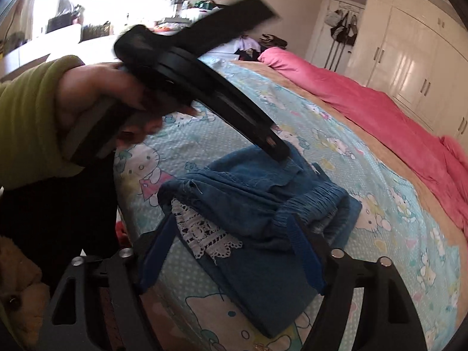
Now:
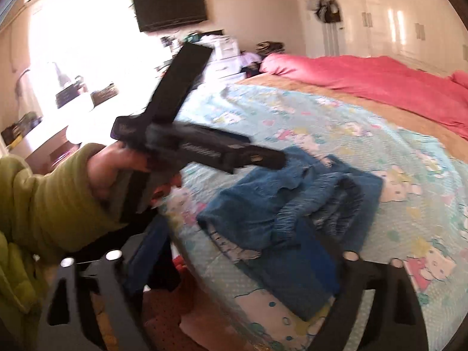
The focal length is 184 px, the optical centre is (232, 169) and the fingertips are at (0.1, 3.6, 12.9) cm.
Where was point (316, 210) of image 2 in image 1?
[318, 218]
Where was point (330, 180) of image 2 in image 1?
[334, 192]
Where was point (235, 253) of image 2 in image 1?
[199, 245]
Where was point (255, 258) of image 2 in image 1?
[225, 256]
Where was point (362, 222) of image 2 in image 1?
[340, 243]
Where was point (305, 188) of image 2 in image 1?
[302, 190]
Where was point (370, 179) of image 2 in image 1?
[354, 202]
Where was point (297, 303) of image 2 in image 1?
[263, 316]
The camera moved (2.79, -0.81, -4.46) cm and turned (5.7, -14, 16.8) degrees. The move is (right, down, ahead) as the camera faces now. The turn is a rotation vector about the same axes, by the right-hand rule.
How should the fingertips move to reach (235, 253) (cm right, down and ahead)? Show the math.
In image 1: (199, 245)
Lens distortion: small
Without the rotation = (199, 245) rotated by (-5.7, 14, -16.8) degrees = (271, 267)
Parallax in x = 271 − 235 = 36 px
Pixels from centre = 271 − 232 = 39 px
Depth = (focal length × move right − pixels from centre × move ahead) ÷ parallax = (184 × 2.79 − 39 × (-4.46)) ÷ 36 = (513.36 − (-173.94)) ÷ 36 = 687.3 ÷ 36 = 19.1 cm
Right of the camera ≈ 0.4 cm
Down from the camera ≈ 9.4 cm
From the fingertips = (right, down, depth) − fingertips = (0.4, 9.4, 19.1) − (0.1, 3.6, 12.9) = (0.3, 5.8, 6.2) cm
Is that point where the fingertips would close? no
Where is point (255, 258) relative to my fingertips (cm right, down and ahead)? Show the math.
In image 1: (225, 256)
Lens distortion: small
Without the rotation = (225, 256) rotated by (-5.7, 14, -16.8) degrees = (302, 275)
Parallax in x = 302 − 255 = 47 px
Pixels from centre = 302 − 232 = 70 px
Depth = (focal length × move right − pixels from centre × move ahead) ÷ parallax = (184 × 2.79 − 70 × (-4.46)) ÷ 47 = (513.36 − (-312.2)) ÷ 47 = 825.56 ÷ 47 = 17.6 cm
Right of the camera ≈ 2.5 cm
Down from the camera ≈ 9.3 cm
From the fingertips = (right, down, depth) − fingertips = (2.5, 9.3, 17.6) − (0.1, 3.6, 12.9) = (2.4, 5.7, 4.7) cm
Is that point where the fingertips would close? no
